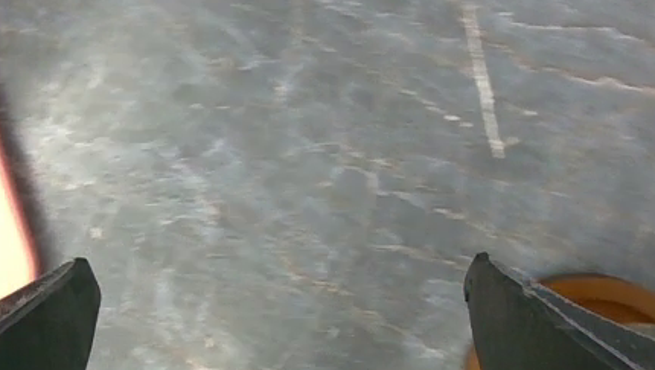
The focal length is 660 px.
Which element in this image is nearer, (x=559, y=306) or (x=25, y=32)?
(x=559, y=306)

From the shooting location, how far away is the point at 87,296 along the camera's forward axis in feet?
0.459

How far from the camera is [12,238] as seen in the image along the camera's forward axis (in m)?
0.294

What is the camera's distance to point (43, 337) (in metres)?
0.112

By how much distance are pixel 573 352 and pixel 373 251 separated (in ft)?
0.681

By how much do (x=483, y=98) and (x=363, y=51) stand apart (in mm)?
58

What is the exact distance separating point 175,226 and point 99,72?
0.256ft

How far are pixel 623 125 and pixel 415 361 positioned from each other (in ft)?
0.468

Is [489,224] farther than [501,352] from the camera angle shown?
Yes

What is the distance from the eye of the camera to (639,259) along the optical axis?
12.14 inches

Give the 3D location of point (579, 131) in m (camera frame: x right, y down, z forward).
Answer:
(0.113, -0.024, 0.304)

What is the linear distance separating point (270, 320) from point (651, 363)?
0.229 meters

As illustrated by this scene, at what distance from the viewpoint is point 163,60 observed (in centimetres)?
29.5

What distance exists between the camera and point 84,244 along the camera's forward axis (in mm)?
298

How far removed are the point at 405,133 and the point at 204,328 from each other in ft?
0.423

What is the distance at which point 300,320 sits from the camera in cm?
30.4

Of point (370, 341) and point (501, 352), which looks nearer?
point (501, 352)

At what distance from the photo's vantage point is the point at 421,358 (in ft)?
1.007

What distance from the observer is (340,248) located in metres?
0.303

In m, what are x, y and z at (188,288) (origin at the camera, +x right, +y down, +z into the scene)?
(-0.065, 0.048, 0.301)

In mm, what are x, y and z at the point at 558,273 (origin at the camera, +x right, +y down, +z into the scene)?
(105, 41, 307)
